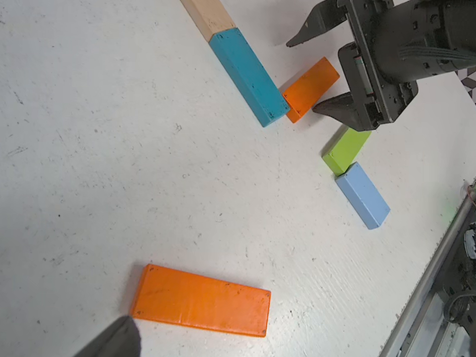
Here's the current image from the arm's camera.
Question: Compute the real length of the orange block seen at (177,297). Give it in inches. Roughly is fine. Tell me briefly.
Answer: close to 4 inches

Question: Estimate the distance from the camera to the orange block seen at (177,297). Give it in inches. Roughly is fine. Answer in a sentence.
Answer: That's 8 inches.

